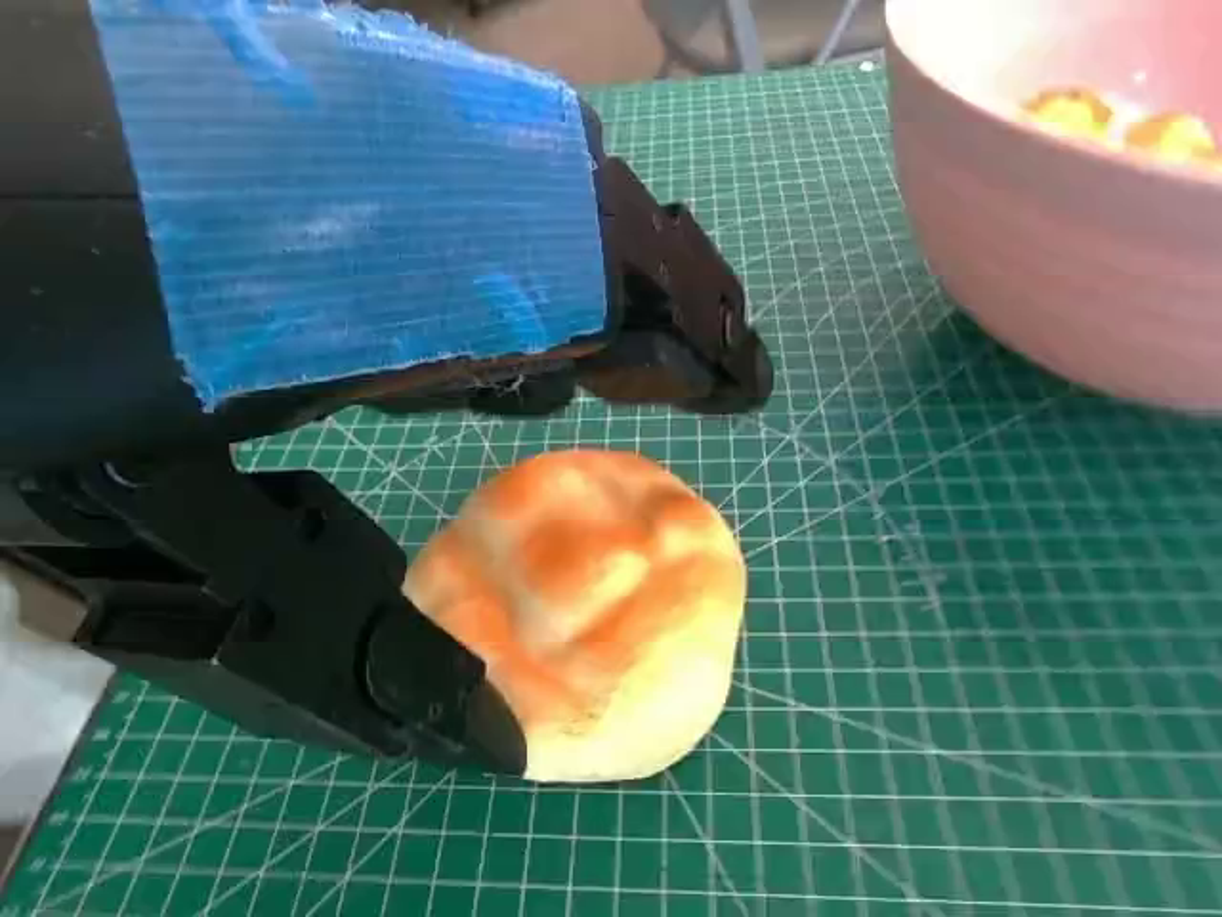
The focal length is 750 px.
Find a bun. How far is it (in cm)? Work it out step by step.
Position in the image: (587, 608)
Opposite edges: (506, 469), (692, 749)
Span in the image = √((692 − 506)² + (749 − 469)²) = 336 px
Real span ≈ 7.2 cm
Distance = focal length × real span / span in the image = 750 × 7.2 / 336 = 16.1 cm
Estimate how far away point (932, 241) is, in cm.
21.4
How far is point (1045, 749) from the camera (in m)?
0.161
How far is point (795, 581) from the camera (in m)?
0.195
